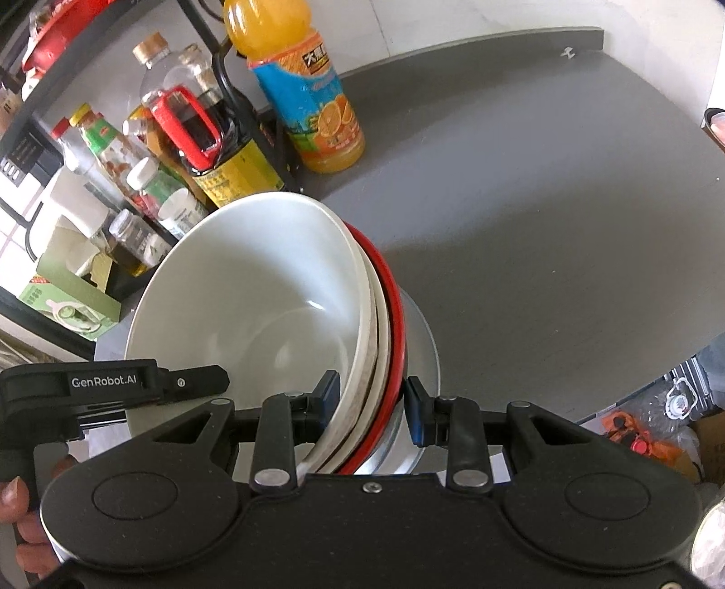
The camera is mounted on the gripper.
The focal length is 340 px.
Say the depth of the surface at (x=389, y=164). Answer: 37.7 cm, roughly.
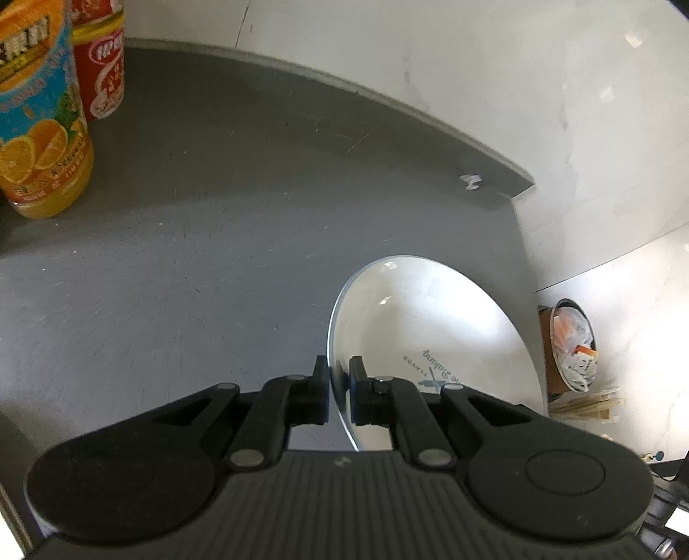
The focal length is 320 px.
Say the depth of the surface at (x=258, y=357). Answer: 21.3 cm, roughly.
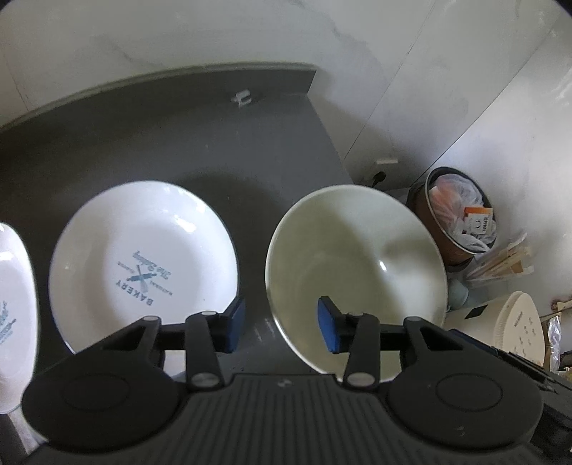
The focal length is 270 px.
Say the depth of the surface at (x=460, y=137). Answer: 64.6 cm, roughly.
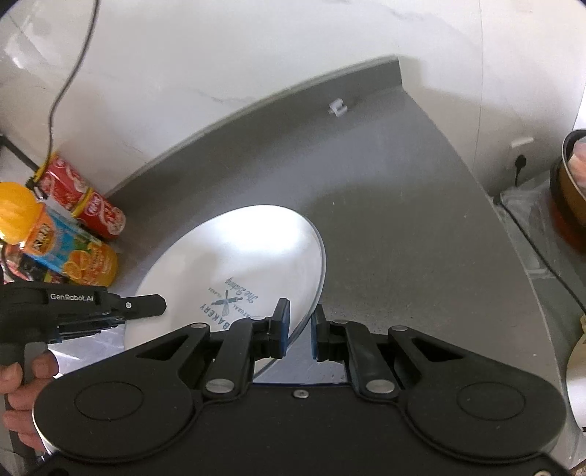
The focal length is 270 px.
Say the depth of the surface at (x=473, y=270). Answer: 19.8 cm, roughly.
